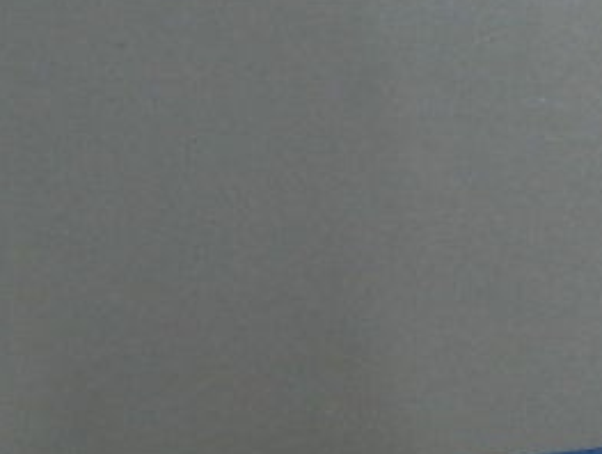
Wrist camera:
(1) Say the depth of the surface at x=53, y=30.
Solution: Approximately 0.310 m.
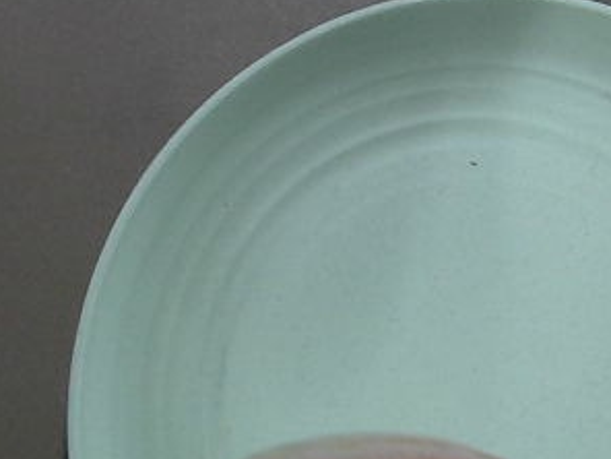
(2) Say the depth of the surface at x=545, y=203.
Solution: Approximately 0.282 m.
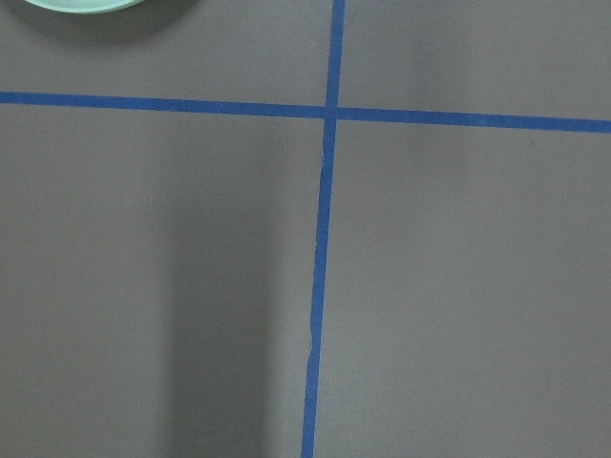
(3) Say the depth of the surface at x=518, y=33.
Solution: Approximately 0.359 m.
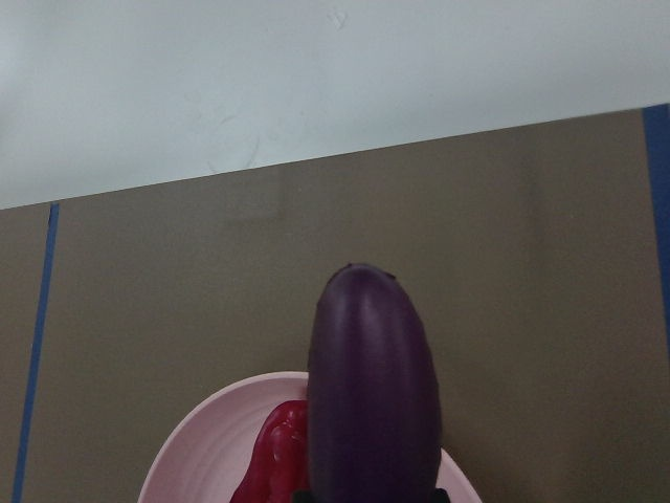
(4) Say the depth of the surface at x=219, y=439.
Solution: Approximately 0.265 m.
